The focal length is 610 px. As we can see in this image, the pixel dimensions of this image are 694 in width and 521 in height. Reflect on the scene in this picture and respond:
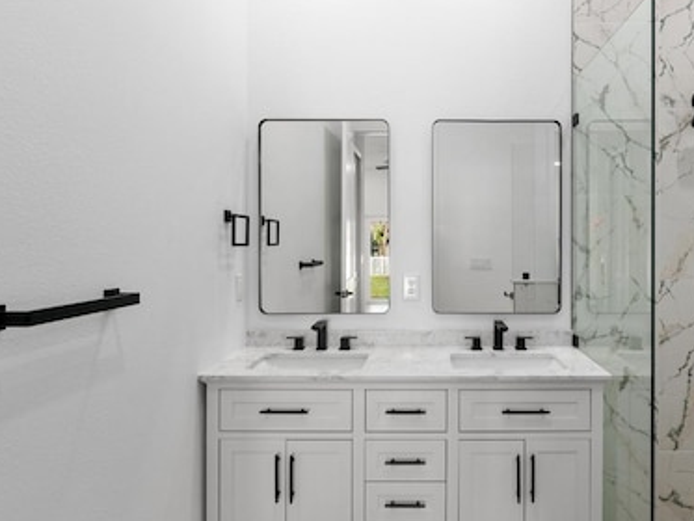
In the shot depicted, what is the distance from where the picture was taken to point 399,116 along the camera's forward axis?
9.36ft

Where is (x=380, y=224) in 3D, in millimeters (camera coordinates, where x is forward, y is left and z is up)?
(2887, -170, 174)

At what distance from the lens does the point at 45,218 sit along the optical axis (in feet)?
4.70

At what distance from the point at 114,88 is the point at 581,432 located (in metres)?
1.96

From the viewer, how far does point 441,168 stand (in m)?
2.82

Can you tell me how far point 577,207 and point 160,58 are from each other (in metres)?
1.82

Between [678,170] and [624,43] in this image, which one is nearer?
[624,43]

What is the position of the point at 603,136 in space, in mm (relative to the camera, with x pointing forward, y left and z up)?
(2237, -1001, 483)

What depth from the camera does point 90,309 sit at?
1458 mm

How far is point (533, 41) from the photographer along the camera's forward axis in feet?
9.05

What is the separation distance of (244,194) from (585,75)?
164 cm

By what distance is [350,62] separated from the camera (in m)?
2.87

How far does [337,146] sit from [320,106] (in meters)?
0.20

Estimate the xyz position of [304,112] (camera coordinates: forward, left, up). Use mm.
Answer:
(2912, 188, 700)

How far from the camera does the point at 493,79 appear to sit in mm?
2789

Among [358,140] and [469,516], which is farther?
[358,140]

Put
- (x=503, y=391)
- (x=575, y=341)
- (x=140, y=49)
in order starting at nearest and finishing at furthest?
(x=140, y=49) < (x=503, y=391) < (x=575, y=341)

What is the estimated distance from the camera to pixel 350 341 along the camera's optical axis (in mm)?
2876

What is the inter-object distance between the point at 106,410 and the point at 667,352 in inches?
92.2

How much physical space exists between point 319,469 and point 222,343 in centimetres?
67

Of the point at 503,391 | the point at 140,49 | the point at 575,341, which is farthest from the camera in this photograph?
the point at 575,341

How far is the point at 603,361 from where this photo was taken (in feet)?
7.60
